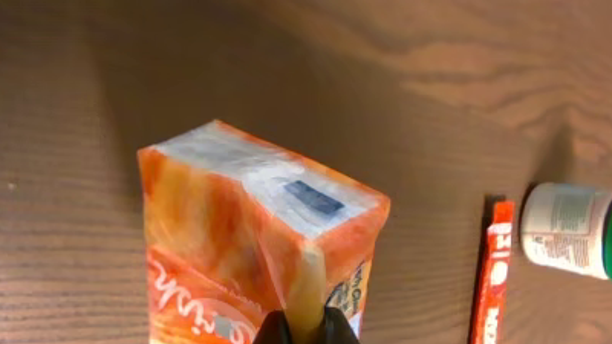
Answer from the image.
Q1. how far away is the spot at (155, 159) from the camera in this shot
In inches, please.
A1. 4.6

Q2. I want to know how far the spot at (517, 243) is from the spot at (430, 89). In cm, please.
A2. 17.2

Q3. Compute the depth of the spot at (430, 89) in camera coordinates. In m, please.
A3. 0.301

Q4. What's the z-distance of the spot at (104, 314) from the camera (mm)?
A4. 180

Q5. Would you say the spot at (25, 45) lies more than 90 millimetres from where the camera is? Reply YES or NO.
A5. YES

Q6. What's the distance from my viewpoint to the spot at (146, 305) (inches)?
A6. 7.5

